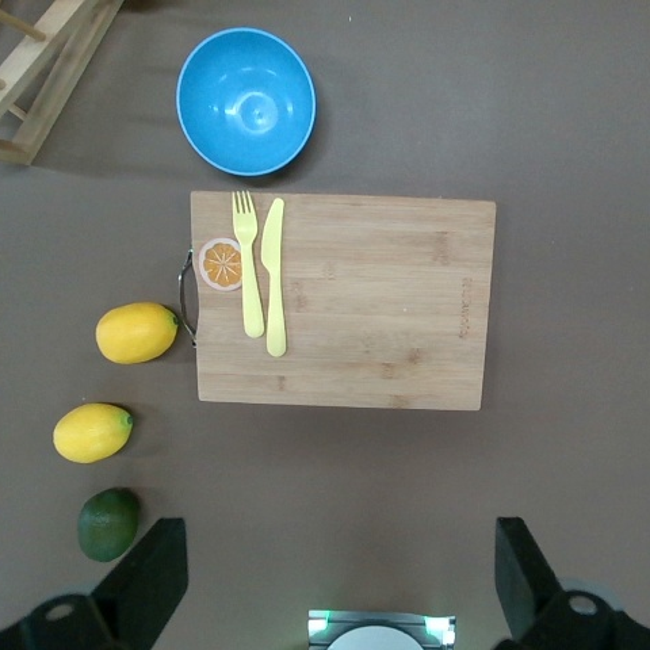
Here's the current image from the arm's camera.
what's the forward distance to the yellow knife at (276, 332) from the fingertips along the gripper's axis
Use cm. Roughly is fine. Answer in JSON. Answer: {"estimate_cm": 43}
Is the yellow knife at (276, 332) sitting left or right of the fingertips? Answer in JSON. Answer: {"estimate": "left"}
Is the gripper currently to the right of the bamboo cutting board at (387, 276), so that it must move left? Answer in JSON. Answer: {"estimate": false}
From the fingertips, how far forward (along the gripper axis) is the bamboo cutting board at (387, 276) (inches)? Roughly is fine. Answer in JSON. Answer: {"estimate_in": 17}
